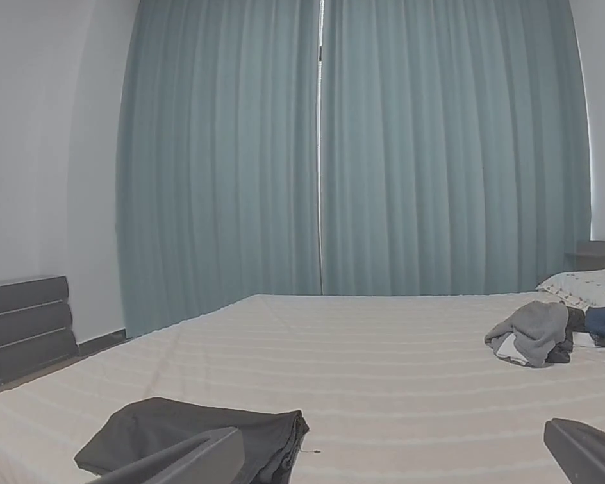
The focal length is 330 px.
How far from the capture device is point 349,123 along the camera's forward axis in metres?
1.95

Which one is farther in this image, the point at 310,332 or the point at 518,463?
the point at 310,332

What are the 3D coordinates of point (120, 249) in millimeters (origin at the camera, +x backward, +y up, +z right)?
(-2532, -44, -1424)

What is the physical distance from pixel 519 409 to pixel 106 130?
9.659 feet

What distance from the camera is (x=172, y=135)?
2370 mm

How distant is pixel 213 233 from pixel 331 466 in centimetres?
200.0

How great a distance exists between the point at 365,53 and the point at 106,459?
2213 millimetres

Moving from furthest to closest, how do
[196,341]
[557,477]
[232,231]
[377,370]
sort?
[232,231], [196,341], [377,370], [557,477]

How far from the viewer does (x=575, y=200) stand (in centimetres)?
155.2

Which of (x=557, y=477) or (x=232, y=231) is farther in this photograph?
(x=232, y=231)

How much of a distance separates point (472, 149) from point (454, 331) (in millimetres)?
1265

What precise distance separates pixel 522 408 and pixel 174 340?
977 millimetres

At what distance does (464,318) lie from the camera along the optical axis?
3.451ft

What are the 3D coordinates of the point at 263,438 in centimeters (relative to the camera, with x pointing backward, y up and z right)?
(-44.7, -28.4, -6.8)

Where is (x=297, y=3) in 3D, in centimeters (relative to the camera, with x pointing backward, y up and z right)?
(-205.8, 163.3, -11.4)

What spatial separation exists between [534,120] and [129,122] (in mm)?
2874

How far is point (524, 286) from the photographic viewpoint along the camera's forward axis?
1670 millimetres

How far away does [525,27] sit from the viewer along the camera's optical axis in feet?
5.21

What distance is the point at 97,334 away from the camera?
228.9 centimetres

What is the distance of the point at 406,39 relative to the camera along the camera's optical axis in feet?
6.03

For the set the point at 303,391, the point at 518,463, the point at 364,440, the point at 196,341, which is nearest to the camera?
the point at 518,463

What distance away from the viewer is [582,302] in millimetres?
956

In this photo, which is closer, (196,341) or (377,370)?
(377,370)
